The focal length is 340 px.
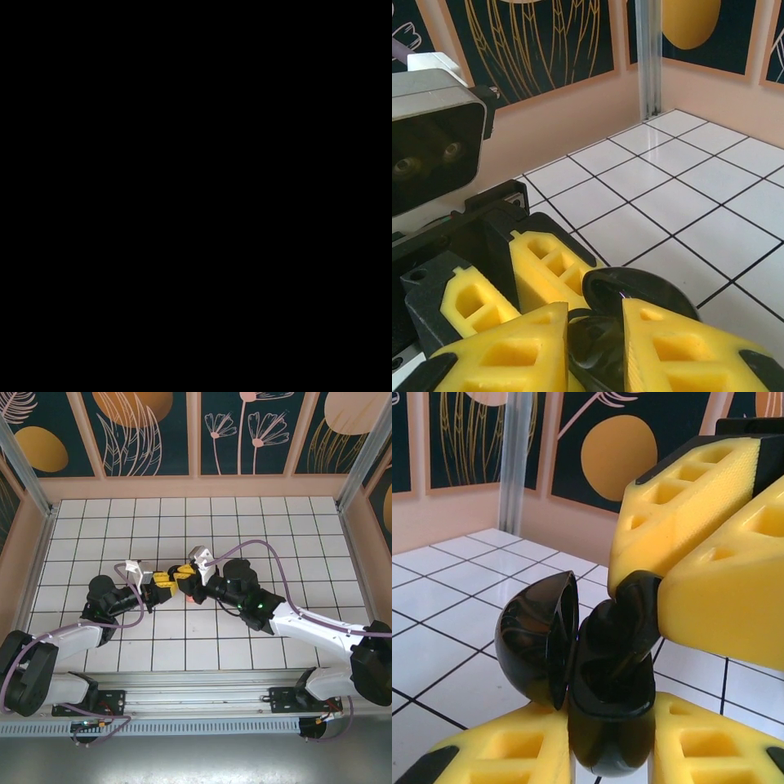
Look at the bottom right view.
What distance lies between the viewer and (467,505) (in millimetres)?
760

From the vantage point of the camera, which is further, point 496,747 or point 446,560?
point 446,560

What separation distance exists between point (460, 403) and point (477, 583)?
35.4cm

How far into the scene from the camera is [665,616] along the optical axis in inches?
2.82

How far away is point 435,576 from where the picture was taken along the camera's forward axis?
58.5 cm

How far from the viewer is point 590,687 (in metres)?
0.07

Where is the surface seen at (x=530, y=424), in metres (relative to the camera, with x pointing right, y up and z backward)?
(-0.133, 0.380, -0.790)

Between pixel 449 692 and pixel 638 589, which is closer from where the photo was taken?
pixel 638 589

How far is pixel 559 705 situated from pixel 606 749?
0.53 inches

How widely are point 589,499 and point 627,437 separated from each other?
16.3 cm

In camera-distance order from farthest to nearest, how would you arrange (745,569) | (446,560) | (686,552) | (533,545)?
1. (533,545)
2. (446,560)
3. (686,552)
4. (745,569)

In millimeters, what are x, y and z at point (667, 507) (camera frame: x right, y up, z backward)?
(21, 21, -89)

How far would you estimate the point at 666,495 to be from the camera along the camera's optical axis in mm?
98

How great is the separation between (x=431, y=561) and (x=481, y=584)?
0.399 feet

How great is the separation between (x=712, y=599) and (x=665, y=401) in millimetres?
718

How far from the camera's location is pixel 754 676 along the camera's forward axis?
483mm

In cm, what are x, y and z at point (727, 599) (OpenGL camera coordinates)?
(2.8, -0.2, -6.7)

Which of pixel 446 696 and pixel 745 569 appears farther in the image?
pixel 446 696

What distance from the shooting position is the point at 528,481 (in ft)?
2.78

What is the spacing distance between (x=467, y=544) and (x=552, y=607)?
708 millimetres

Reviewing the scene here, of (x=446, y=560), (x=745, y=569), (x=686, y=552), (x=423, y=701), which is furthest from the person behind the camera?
(x=446, y=560)

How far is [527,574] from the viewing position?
65.1 centimetres

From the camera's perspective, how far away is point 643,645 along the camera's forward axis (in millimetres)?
75
